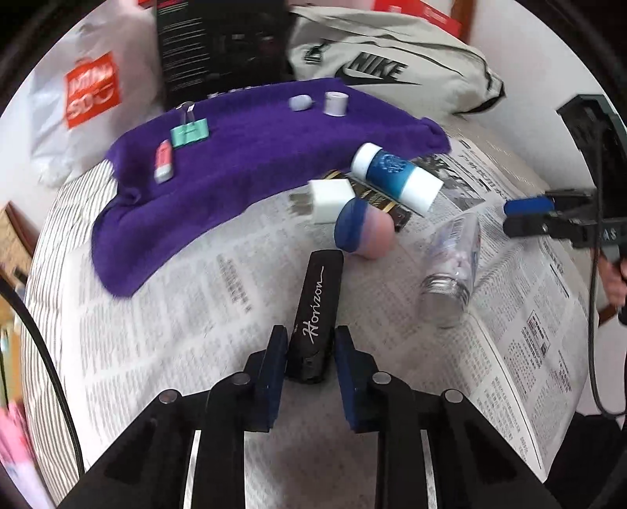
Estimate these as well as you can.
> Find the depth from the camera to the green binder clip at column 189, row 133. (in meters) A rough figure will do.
about 0.22 meters
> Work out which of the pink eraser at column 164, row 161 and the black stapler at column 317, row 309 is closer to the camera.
the black stapler
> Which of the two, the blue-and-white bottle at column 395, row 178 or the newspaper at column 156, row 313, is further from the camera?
the blue-and-white bottle
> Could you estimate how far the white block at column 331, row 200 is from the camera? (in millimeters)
about 159 millimeters
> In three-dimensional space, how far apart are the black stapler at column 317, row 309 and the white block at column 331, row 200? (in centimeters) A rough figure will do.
about 8 centimeters
